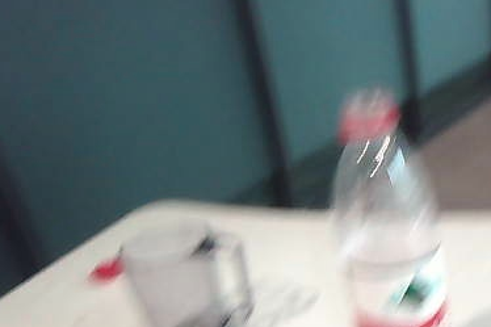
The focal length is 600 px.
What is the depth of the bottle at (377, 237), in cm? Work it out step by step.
Physical span ≈ 5.8 cm
Edge pixels: (340, 244), (434, 228)
Apparent span = √((434 - 340)² + (244 - 228)²) = 95 px
Depth = focal length × physical span / apparent span = 600 × 5.8 / 95 = 36.6 cm
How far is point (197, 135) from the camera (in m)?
1.882
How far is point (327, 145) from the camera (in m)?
2.383
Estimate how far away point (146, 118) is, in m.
1.735
